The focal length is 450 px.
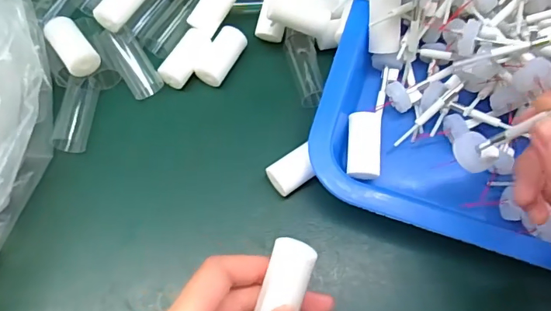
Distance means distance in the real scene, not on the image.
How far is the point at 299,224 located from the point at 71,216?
13.9 centimetres

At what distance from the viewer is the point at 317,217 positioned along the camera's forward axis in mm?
285

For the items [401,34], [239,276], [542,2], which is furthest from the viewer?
[401,34]

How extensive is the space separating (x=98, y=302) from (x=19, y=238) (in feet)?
0.206

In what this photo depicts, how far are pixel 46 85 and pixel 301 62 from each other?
0.553 ft

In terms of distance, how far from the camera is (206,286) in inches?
7.79

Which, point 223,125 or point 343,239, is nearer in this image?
point 343,239

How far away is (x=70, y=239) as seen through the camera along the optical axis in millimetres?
270

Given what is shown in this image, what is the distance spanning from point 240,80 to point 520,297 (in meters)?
0.225

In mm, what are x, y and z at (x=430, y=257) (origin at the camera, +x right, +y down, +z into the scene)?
(95, 63, 280)

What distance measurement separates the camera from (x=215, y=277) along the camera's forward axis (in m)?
0.203

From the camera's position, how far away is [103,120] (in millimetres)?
303

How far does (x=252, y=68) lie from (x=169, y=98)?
63mm

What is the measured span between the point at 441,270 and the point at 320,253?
75 mm

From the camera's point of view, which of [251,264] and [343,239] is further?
[343,239]

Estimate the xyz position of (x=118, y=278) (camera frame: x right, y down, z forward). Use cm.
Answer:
(-9.2, 7.2, 26.7)

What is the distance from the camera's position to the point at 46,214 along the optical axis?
275 millimetres

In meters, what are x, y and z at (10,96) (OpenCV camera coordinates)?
(-0.138, -0.031, 0.237)

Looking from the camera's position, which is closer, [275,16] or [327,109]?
[327,109]

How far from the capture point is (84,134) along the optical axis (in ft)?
0.972

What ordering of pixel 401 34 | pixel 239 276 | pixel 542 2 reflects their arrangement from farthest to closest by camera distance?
pixel 401 34
pixel 542 2
pixel 239 276

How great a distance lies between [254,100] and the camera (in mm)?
320

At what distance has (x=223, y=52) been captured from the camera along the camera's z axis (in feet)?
1.042
